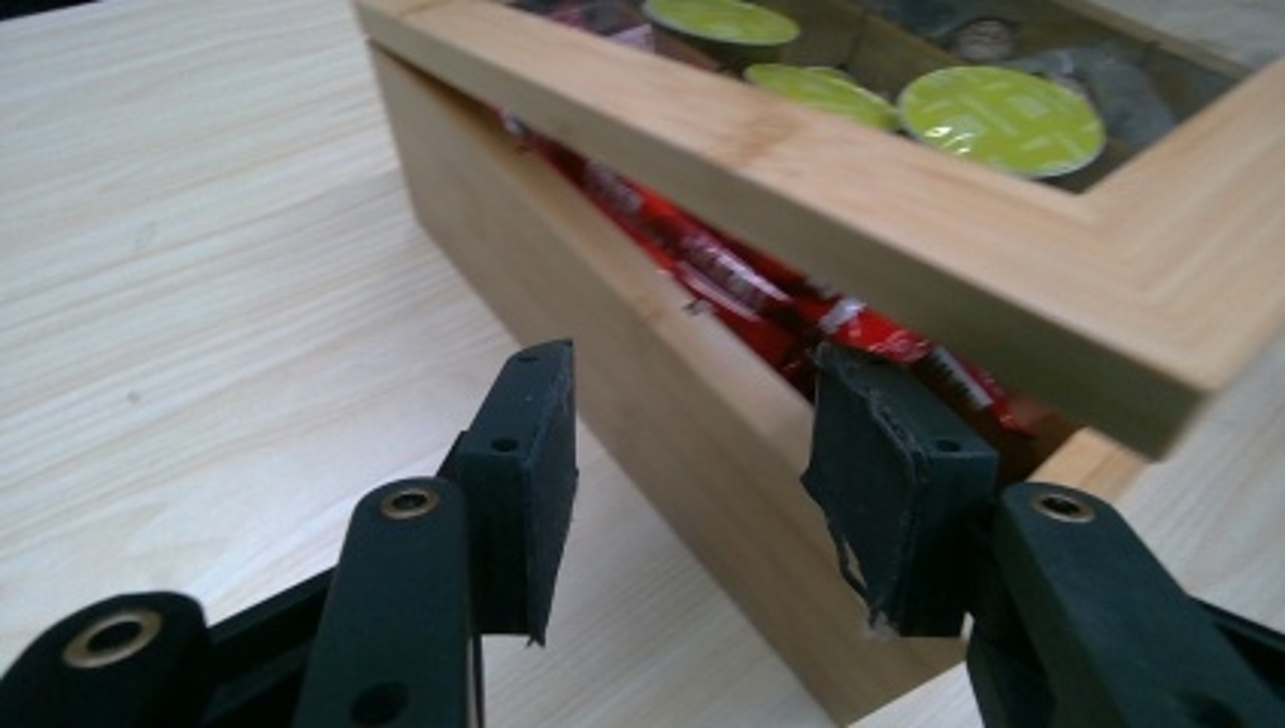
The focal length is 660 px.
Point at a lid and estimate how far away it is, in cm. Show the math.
Location: (989, 113)
Edges: (906, 88), (1102, 149)
Apparent size = √((1102 − 906)² + (149 − 88)²) = 205 px
True size ≈ 5.4 cm
Depth = focal length × true size ÷ apparent size = 660 × 5.4 ÷ 205 = 17.4 cm
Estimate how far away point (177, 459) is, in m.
0.198
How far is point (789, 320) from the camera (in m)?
0.149
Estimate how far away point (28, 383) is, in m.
0.212
